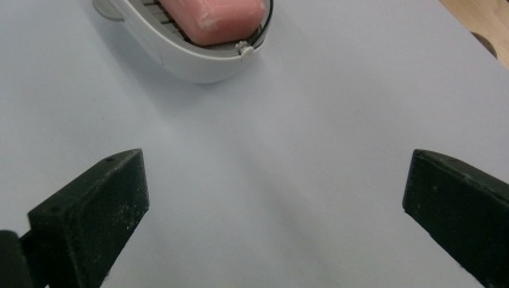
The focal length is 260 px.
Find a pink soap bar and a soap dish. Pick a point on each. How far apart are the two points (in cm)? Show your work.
Pink soap bar: pixel (216, 21), depth ≈ 14.1 cm
Soap dish: pixel (201, 64), depth ≈ 14.7 cm
Gap across the image ≈ 2.4 cm
Depth gap = 14.7 - 14.1 = 0.6 cm
Straight-line distance = √(gap across the image² + depth gap²) = √(2.4² + 0.6²) = 2.5 cm
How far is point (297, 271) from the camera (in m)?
0.166
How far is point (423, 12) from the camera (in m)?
0.234
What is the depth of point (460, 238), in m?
0.071
